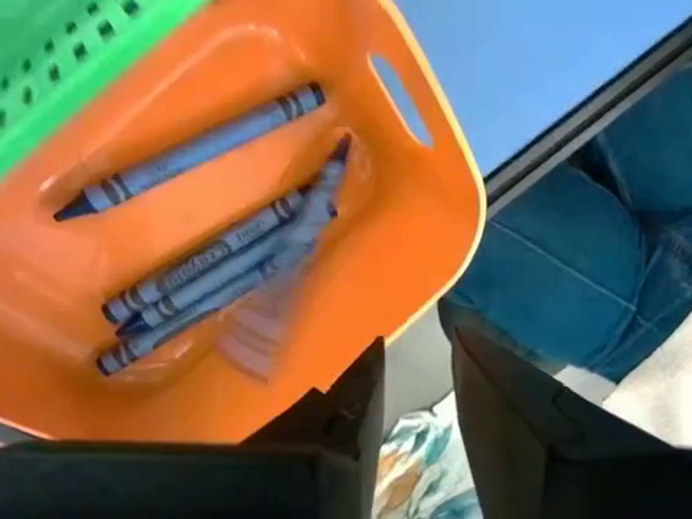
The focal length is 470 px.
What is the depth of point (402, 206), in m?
0.174
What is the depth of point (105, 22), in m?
0.095
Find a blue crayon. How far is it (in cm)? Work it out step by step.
Location: (108, 193)
Endpoints: (55, 218), (321, 93)
Size in the image = √((321 − 55)² + (218 − 93)²) = 294 px
Physical size ≈ 9.5 cm
Distance = focal length × physical size / size in the image = 470 × 9.5 / 294 = 15.2 cm
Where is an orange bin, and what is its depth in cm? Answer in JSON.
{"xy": [9, 283], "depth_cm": 15.2}
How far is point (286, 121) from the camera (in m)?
0.158
